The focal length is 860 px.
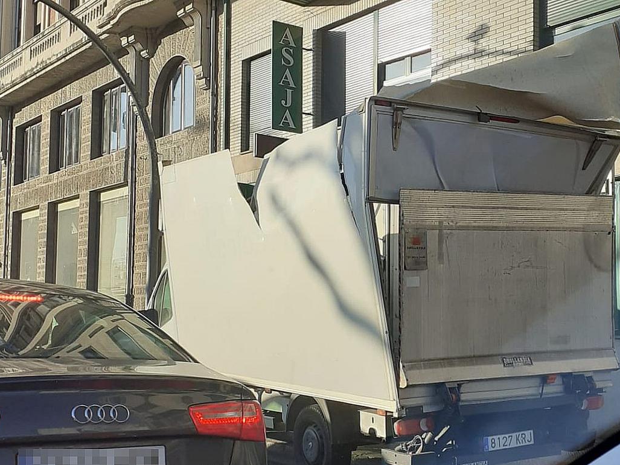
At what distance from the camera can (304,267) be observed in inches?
247

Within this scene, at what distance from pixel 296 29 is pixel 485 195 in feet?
34.5

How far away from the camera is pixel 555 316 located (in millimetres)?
6280

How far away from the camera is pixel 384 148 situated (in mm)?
5857

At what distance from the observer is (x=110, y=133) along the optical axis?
22.8 metres

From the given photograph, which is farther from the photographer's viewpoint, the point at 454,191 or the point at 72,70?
the point at 72,70

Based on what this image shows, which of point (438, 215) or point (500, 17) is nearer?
point (438, 215)

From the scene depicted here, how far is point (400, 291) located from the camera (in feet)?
18.6

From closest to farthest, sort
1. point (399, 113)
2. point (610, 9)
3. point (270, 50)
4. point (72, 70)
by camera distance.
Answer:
point (399, 113) → point (610, 9) → point (270, 50) → point (72, 70)

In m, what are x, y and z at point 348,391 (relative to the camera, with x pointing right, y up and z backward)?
(0.27, -1.10, -5.96)

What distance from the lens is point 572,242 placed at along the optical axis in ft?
21.0

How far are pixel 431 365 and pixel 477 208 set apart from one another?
3.78 ft

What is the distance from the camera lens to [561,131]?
686 centimetres

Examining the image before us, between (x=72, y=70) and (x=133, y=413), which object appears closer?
(x=133, y=413)

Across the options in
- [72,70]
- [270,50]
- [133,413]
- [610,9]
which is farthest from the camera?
[72,70]

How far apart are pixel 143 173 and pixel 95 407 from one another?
17763mm

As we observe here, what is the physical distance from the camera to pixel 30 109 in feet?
92.0

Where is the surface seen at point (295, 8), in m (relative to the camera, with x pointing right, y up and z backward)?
(-0.27, 4.25, -16.30)

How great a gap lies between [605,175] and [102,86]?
18.0 meters

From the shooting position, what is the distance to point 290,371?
6602mm

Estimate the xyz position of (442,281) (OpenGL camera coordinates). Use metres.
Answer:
(0.90, -0.33, -5.84)

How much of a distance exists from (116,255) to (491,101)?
16.8 meters

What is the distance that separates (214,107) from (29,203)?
11.7m
